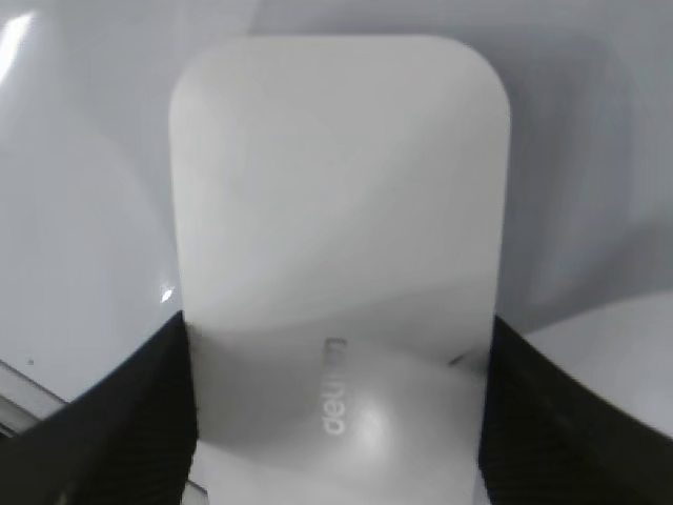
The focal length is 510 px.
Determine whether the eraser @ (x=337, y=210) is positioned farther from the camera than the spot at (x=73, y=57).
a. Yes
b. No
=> b
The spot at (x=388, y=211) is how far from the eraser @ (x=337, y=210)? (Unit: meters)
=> 0.010 meters
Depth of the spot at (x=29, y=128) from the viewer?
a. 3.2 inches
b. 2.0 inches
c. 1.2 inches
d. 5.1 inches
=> d
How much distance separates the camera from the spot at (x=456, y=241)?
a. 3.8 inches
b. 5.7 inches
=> a
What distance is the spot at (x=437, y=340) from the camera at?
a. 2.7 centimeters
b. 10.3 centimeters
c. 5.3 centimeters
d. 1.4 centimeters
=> b
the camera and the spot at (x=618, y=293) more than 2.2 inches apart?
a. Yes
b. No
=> a
